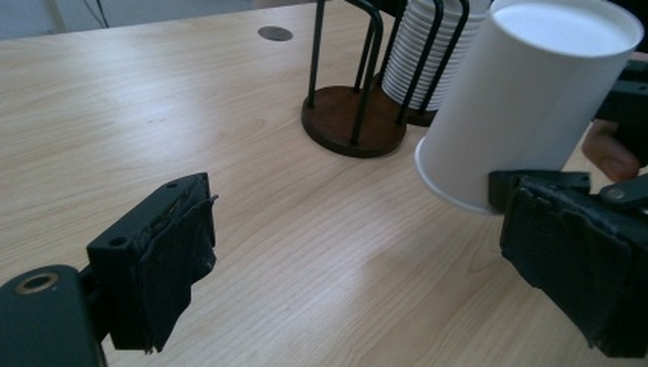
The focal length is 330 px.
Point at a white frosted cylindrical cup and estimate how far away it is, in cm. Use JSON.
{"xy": [546, 60], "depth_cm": 12.9}
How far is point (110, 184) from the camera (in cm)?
24.3
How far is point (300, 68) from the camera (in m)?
0.411
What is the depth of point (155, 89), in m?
0.332
